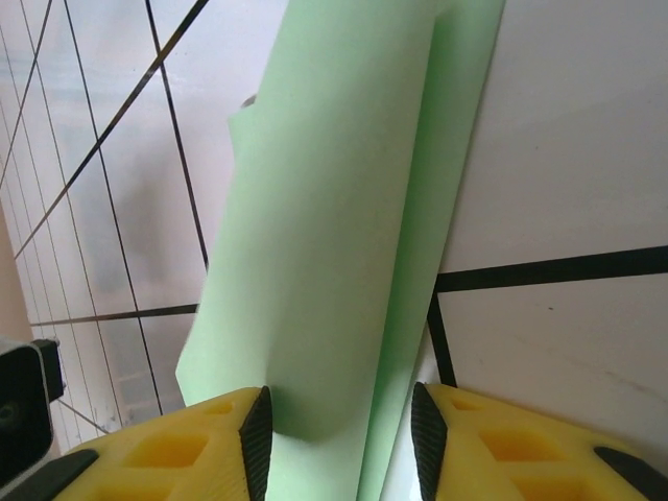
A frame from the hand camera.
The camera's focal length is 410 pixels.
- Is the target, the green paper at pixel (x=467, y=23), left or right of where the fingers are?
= right
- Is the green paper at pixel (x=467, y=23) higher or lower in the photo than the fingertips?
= higher
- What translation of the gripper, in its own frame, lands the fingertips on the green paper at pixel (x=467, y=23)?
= right: 2.2 cm; up: 7.7 cm; forward: 1.7 cm
